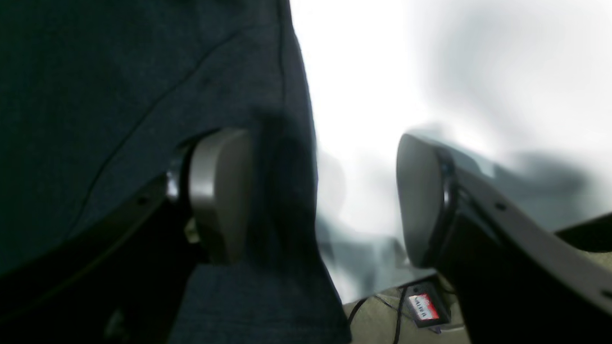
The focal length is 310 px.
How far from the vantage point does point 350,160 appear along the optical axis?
136mm

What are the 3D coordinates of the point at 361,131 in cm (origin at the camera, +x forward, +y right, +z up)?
(13.1, 2.4, 1.7)

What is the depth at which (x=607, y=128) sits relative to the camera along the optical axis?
9.6 centimetres

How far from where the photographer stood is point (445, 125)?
0.384ft

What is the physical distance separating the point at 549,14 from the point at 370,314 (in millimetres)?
1065

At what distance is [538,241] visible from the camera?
59 mm

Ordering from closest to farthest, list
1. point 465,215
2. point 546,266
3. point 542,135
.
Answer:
point 546,266, point 465,215, point 542,135

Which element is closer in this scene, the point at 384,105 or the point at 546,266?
the point at 546,266

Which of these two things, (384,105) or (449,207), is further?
(384,105)

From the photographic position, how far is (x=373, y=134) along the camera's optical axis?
0.129 meters

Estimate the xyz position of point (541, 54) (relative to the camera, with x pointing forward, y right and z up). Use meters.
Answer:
(0.099, 0.078, 0.039)

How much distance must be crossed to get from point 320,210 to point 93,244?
97 mm

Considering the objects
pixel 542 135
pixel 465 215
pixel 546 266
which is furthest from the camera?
pixel 542 135

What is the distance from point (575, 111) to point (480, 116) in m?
0.029

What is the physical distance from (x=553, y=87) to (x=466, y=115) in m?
0.028

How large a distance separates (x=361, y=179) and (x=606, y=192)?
0.087m

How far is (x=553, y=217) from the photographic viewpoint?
0.109 m

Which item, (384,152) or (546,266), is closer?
(546,266)

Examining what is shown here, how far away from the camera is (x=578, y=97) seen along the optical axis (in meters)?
0.098

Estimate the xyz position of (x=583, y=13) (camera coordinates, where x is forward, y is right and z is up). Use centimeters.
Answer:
(9.2, 8.6, 4.9)

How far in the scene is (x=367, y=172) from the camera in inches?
5.30

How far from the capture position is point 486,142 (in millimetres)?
112

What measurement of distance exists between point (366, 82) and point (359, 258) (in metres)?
0.080
